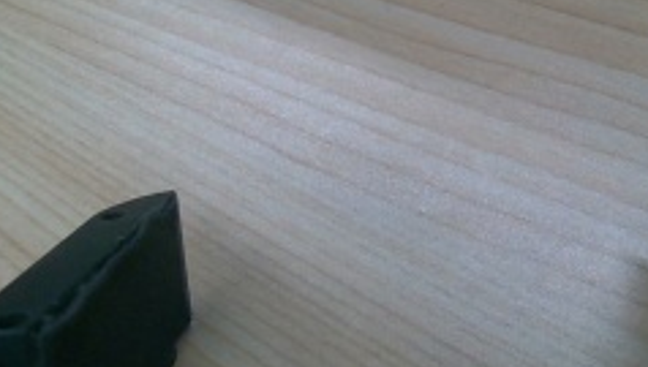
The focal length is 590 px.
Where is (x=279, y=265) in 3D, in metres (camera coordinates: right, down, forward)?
(-0.008, 0.015, 0.108)

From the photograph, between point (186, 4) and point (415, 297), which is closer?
point (415, 297)

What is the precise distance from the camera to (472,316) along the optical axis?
0.100m

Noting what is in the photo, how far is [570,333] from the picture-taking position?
3.82 inches

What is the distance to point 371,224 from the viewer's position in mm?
110

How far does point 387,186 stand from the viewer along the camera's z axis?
11.3 centimetres

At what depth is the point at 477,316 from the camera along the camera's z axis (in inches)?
3.93

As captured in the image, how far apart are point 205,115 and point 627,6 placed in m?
0.096

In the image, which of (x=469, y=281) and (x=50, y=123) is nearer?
(x=469, y=281)

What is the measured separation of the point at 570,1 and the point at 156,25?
93 mm

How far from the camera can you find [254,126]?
0.399 ft

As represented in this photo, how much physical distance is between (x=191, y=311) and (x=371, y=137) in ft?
0.153

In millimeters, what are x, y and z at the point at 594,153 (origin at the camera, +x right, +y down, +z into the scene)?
(53, -6, 111)

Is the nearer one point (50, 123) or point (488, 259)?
point (488, 259)

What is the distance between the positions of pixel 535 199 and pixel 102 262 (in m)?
0.076

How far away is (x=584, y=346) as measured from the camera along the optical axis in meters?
0.096

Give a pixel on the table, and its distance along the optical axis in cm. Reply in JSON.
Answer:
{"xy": [426, 53], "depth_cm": 12.6}

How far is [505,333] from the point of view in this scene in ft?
0.322
